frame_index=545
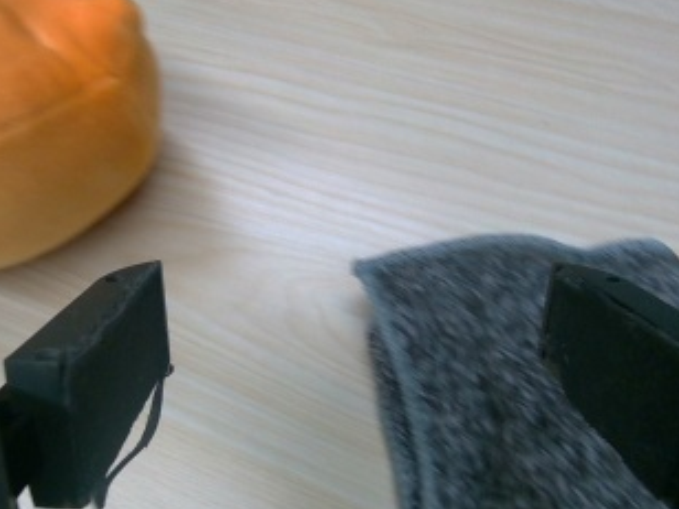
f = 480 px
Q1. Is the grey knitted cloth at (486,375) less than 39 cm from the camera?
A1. Yes

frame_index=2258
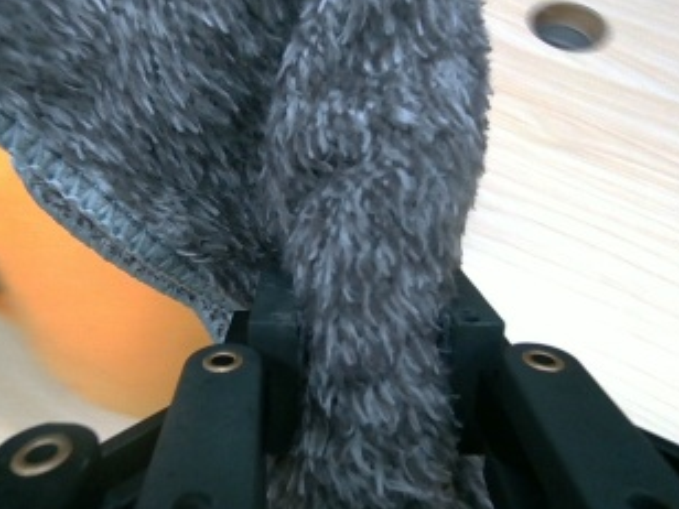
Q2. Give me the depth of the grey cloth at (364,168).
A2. 7.8 cm

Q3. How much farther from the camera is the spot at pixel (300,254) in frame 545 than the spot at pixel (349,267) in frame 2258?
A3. 13.9 cm

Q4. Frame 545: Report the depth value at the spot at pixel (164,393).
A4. 18.8 cm

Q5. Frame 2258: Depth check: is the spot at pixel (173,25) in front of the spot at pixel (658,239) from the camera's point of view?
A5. Yes

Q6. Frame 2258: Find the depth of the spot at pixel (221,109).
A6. 9.2 cm

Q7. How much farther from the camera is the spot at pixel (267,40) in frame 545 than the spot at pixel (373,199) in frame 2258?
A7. 19.8 cm

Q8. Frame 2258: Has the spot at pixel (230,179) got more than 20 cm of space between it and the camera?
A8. No

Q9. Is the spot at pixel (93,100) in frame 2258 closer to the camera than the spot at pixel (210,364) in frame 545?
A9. Yes

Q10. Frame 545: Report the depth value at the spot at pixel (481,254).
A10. 18.7 cm

